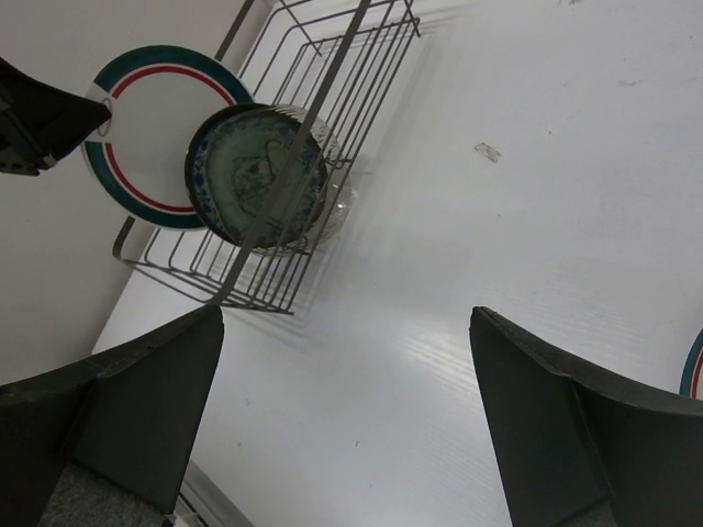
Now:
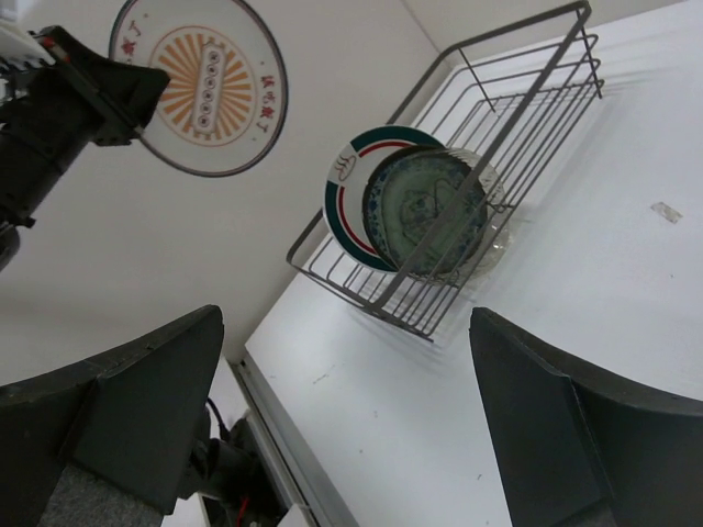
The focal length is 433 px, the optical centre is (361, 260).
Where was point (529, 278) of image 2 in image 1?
[377, 233]
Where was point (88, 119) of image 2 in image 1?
moved
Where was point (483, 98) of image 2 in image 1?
[307, 41]
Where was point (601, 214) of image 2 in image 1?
[433, 159]
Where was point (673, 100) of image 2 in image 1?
[482, 38]
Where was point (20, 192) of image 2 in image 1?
moved
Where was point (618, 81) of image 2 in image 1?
[433, 18]
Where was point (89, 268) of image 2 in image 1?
out of view
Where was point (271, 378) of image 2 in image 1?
hidden
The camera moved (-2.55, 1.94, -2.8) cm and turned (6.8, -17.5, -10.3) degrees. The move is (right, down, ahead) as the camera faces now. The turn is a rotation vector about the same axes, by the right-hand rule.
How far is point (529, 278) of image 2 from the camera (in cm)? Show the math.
Same point in image 1: (377, 233)
Lens distortion: small
Without the rotation = (377, 233) rotated by (-6.8, 17.5, 10.3) degrees = (515, 300)
Parallax in y = 300 - 278 = 22 px
Pixels from centre = 300 - 260 = 40 px
Depth = (focal length × move down - pixels from centre × move ahead) / parallax = (433 × 1.94 - 40 × (-2.8)) / 22 = (840.02 - (-112)) / 22 = 952.02 / 22 = 43.3 cm
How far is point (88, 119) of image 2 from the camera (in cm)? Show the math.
Same point in image 1: it moved, so can't triangulate
Estimated depth ≈ 35.5 cm
